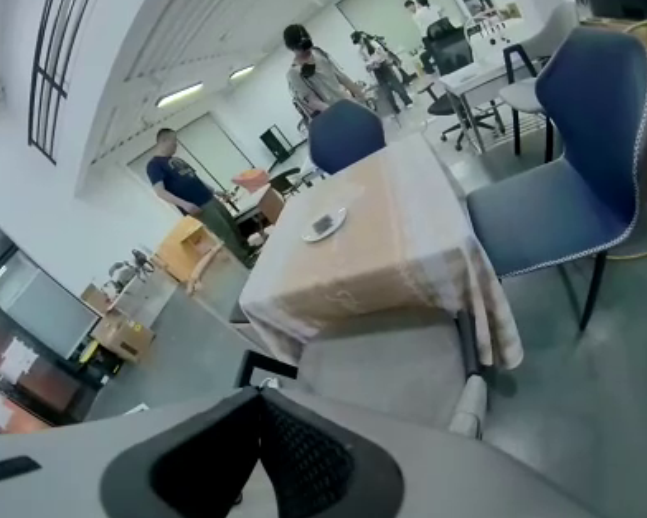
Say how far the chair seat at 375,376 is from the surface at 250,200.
7.8 feet
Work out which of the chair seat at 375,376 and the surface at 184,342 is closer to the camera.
the chair seat at 375,376
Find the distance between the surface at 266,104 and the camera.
16.6 feet
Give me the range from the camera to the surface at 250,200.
8.4 feet
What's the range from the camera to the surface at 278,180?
10.4 feet
